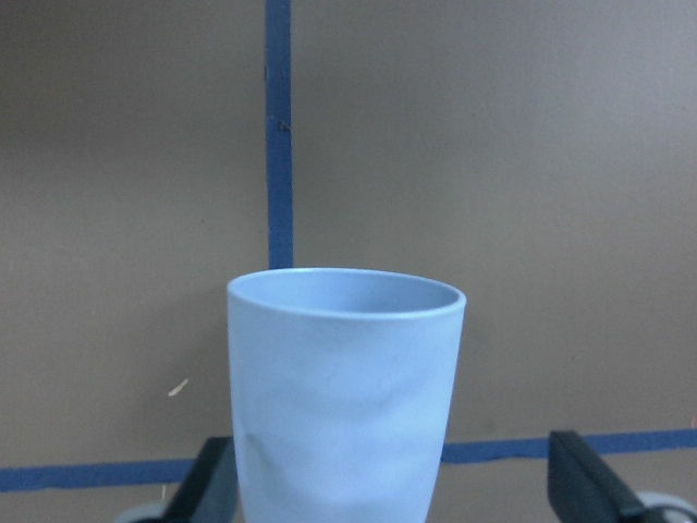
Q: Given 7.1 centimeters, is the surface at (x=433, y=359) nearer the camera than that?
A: No.
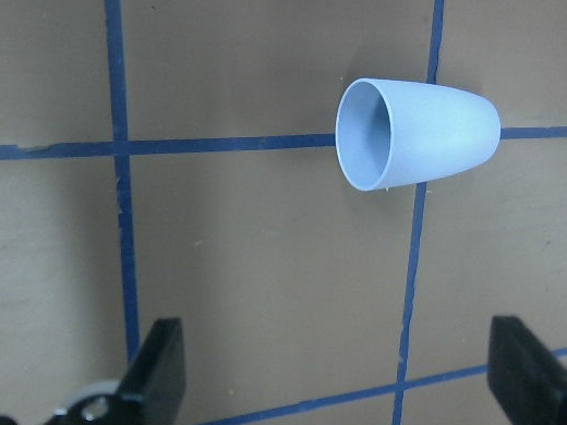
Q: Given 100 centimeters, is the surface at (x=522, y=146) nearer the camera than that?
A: Yes.
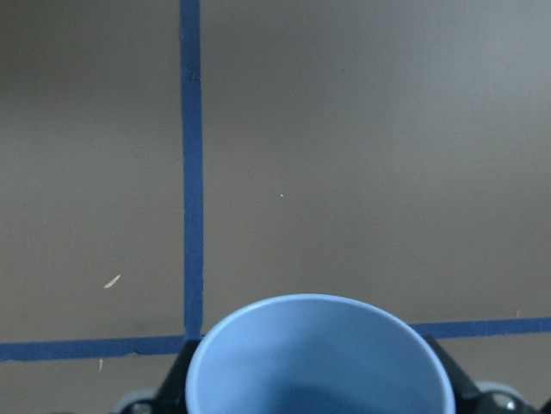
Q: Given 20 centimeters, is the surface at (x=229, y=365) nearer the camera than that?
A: Yes.
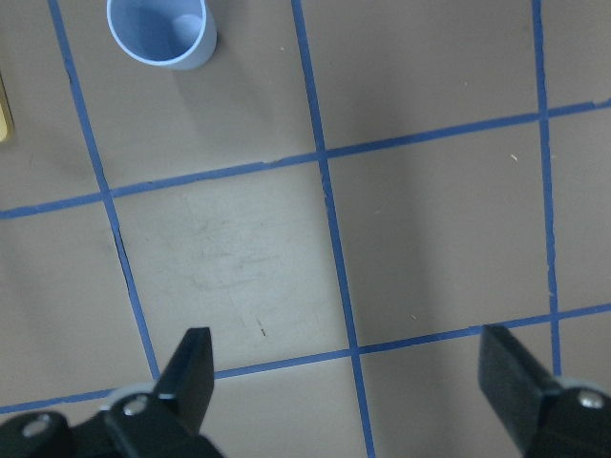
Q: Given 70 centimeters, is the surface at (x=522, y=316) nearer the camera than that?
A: Yes.
